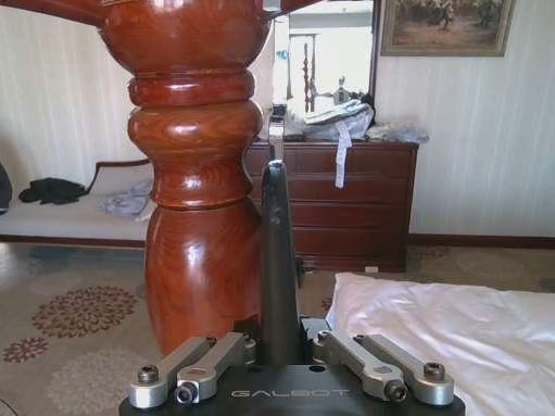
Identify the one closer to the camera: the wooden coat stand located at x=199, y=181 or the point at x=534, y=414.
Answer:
wooden coat stand located at x=199, y=181
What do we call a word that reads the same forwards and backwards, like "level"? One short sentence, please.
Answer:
It is called a palindrome.
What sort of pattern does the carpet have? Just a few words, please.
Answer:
Round, reddish-brown floral motifs
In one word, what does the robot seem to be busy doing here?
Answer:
Hanging
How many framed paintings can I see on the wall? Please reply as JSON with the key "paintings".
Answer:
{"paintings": 1}
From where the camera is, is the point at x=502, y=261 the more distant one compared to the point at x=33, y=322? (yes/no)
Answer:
Yes.
